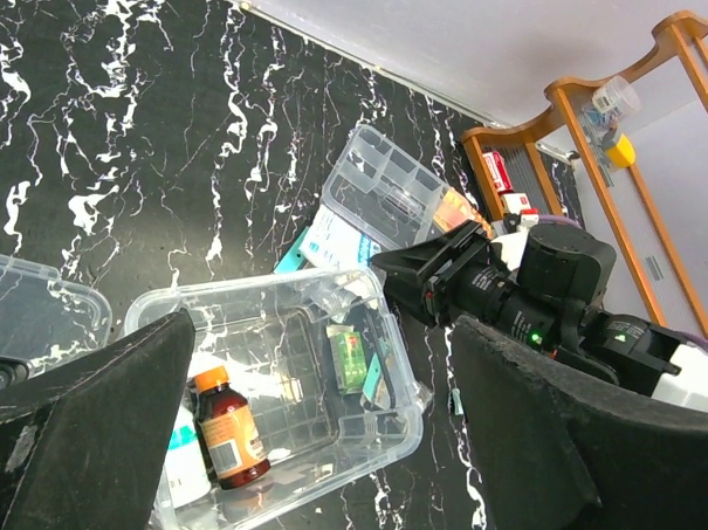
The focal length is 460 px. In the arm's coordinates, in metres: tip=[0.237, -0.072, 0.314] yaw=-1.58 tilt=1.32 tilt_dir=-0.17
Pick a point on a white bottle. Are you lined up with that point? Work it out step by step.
White bottle: at (184, 461)
Where the gripper would land if lowered vertically: (138, 405)
Gap right in the image ≈ 0.031 m
Gap up in the image ≈ -0.043 m
Image right, in the arm's axes = (cos(yaw), sin(yaw)) = (cos(-1.58), sin(-1.58)) = (-0.009, -1.000)
Image up, in the arm's axes = (-sin(yaw), cos(yaw)) = (1.000, -0.009)
Move = gap right * image right + gap up * image up = 0.031 * (-0.009, -1.000) + (-0.043) * (1.000, -0.009) = (-0.043, -0.031) m
Goal = tip + move = (0.237, -0.072) + (-0.043, -0.031) = (0.194, -0.103) m
Length of the move = sqrt((-0.043)^2 + (-0.031)^2) = 0.053 m
Lined up (within 0.02 m)? 0.053 >= 0.02, so no
